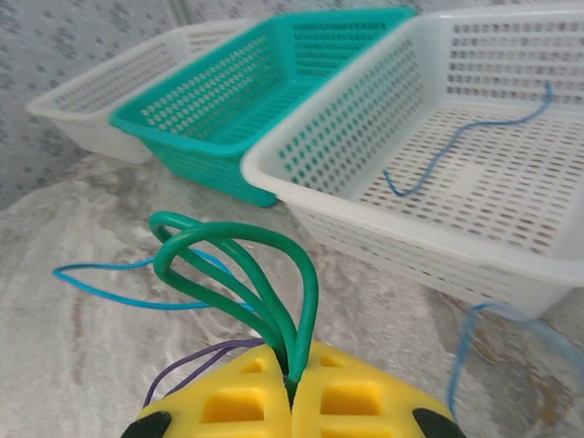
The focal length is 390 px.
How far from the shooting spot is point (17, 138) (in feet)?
2.094

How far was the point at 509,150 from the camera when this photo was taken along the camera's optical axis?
396mm

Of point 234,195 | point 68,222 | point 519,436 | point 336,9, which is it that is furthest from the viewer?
point 336,9

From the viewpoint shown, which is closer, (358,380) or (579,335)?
(358,380)

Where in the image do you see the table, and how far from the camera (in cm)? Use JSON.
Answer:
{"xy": [56, 379], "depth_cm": 33.1}

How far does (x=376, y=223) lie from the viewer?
0.229 m

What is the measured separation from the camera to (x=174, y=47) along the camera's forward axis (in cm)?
78.3

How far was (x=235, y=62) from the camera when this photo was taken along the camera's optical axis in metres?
0.594

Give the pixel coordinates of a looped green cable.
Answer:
(242, 262)

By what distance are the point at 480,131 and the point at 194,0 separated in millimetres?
617

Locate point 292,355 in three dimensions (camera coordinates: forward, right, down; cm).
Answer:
(8.1, 0.0, 2.9)

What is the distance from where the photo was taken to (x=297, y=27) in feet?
2.023

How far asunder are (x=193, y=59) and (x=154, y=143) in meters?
0.179

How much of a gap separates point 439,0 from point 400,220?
39.3 centimetres

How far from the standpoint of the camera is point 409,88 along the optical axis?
1.525 ft

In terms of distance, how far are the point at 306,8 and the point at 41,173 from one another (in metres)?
0.541

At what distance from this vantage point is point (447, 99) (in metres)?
0.490

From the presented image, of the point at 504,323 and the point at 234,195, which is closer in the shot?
the point at 504,323

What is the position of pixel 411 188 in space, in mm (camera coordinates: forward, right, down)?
(391, 120, -31)
